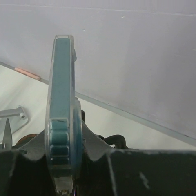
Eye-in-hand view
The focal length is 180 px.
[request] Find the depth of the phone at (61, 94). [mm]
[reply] about 78 mm
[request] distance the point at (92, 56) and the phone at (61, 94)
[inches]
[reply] about 10.2 in
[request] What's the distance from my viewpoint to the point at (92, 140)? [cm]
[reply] about 9.1 cm
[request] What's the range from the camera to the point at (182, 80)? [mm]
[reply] about 261 mm
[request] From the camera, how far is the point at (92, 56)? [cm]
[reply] about 32.6 cm
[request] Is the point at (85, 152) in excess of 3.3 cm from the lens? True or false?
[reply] true
